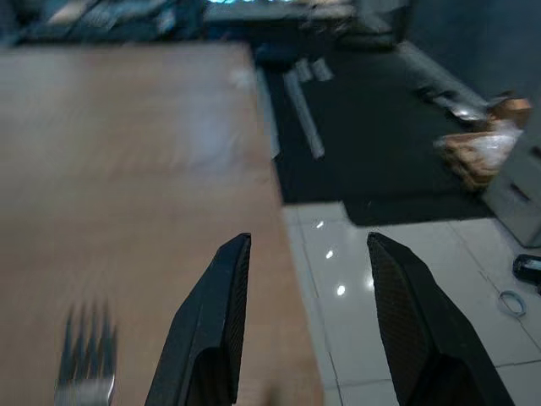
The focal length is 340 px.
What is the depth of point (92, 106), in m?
0.343
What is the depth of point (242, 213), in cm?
23.3
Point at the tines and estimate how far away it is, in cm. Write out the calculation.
Location: (84, 373)
Opposite edges: (87, 314), (87, 379)
Size in the image = 379 - 314 = 65 px
Real size ≈ 3.1 cm
Depth = focal length · real size / size in the image = 340 · 3.1 / 65 = 16.2 cm
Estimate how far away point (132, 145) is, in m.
0.292
